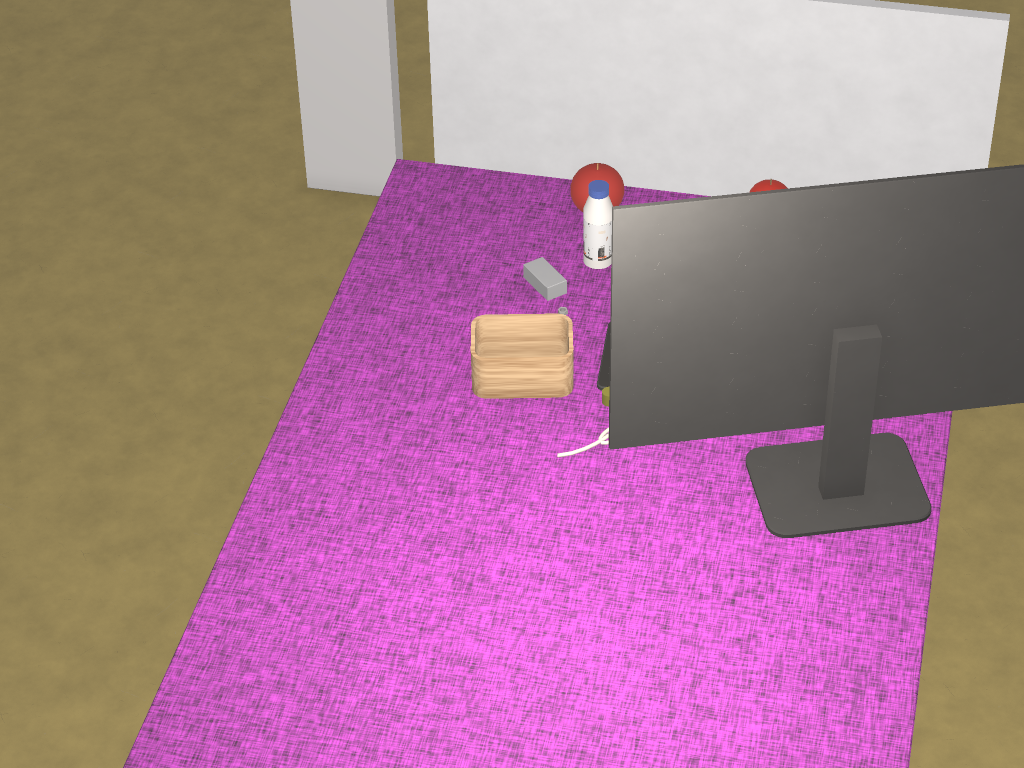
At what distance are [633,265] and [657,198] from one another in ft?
2.651

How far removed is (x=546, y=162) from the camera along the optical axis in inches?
152.54

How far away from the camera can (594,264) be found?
3.388 metres

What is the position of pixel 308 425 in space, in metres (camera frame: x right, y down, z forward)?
(-0.279, 0.057, 3.142)

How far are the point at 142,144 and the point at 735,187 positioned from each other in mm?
1512

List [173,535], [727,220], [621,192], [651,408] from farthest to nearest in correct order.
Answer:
[173,535]
[621,192]
[651,408]
[727,220]

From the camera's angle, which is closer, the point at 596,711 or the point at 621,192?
the point at 596,711

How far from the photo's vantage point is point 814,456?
3064 mm

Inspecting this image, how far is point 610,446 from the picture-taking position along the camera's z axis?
2919 millimetres

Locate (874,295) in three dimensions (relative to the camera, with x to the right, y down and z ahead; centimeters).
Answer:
(44.6, -10.9, 281.8)

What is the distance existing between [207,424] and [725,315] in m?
1.561

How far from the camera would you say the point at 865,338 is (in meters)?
2.828

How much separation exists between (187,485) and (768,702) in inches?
60.81

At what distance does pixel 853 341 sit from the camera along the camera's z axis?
282.7 cm

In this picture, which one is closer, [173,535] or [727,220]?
[727,220]

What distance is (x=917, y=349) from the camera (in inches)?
113.68

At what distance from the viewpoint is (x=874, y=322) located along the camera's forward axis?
2.847m
